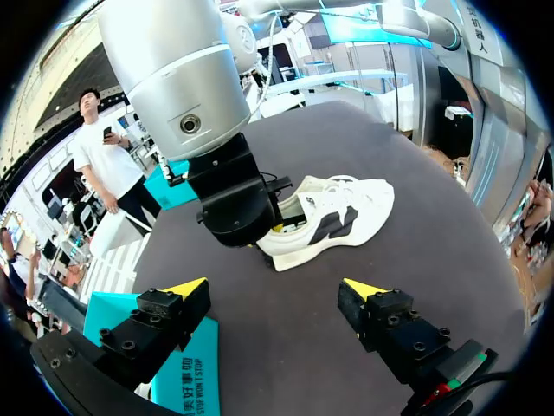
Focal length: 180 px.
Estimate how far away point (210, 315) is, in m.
0.297
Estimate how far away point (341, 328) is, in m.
0.225
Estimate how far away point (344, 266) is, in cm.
29.5
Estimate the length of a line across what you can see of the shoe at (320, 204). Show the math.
Actual span: about 12.5 cm
Edges: (312, 177), (334, 245)
Span in the image = sqrt((334 - 312)^2 + (245 - 177)^2) = 71 px
